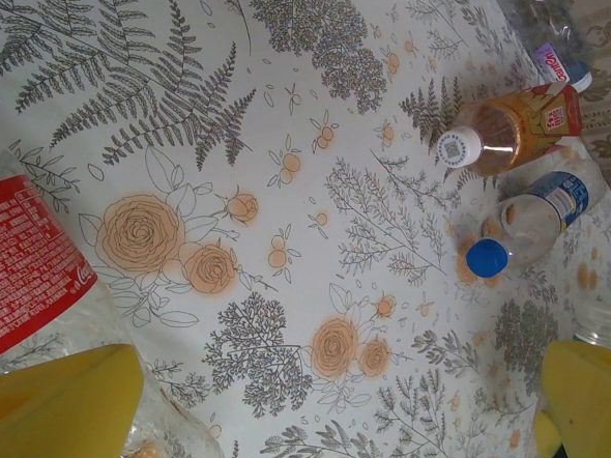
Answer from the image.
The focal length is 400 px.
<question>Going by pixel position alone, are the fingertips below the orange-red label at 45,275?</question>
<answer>Yes.</answer>
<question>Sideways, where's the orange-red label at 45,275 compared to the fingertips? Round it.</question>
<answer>Something like 0.09m left.</answer>
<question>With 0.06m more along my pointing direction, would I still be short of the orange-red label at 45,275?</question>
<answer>no</answer>
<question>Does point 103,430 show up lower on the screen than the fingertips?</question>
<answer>Yes.</answer>
